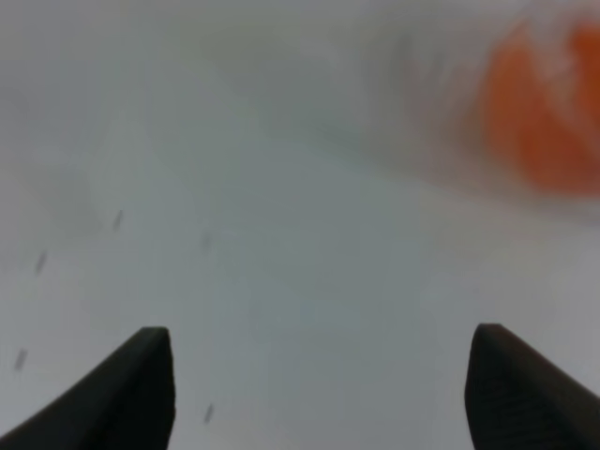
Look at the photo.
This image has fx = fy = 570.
How far must the end effector travel sideways and vertically to aim directly at the orange near [543, 112] (cm)?
Answer: Needs 7.1cm to the right and 3.9cm up to point at the orange near [543, 112].
Camera distance of the orange near [543, 112] (cm)?
Answer: That's 17.7cm.
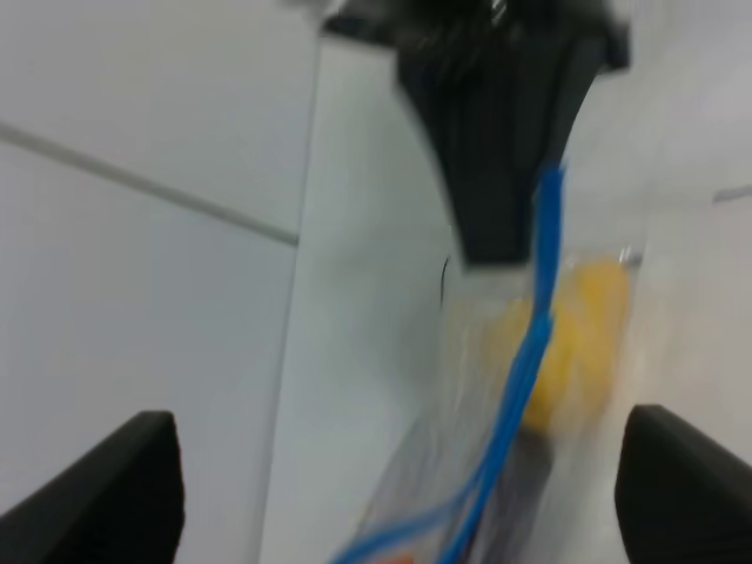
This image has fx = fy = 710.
Camera distance of the pear near [583, 329] (cm)?
Answer: That's 38.3cm.
